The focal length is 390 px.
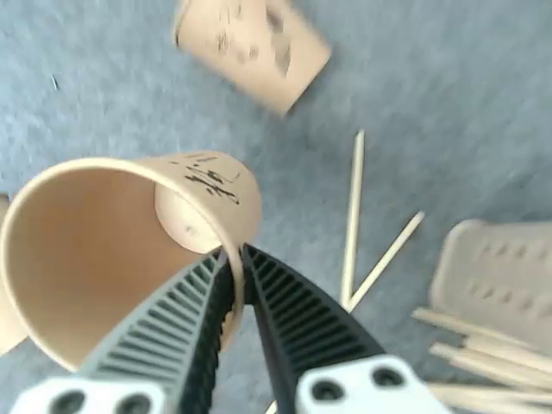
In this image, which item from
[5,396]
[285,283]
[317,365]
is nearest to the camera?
[317,365]

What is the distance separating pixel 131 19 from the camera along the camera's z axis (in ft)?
0.979

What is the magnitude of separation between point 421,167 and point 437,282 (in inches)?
3.49

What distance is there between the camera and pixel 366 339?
90 millimetres

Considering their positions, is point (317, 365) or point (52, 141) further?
point (52, 141)

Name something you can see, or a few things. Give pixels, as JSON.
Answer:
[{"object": "held cup", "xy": [112, 241]}]

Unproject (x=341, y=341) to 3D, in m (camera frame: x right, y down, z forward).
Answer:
(0.015, 0.030, 0.090)

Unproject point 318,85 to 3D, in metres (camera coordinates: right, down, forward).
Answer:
(0.034, -0.095, 0.302)

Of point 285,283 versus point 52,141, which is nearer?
point 285,283

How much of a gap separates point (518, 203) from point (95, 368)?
0.323 m

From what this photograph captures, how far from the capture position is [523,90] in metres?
0.312

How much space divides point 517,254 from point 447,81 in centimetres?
15.2

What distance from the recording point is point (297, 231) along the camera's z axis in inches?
11.61

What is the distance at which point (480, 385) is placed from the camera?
29.2 cm

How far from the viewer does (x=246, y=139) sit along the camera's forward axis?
297mm

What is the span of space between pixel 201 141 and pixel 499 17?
10.17 inches

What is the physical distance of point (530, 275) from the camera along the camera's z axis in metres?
0.206

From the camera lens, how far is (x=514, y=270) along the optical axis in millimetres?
221
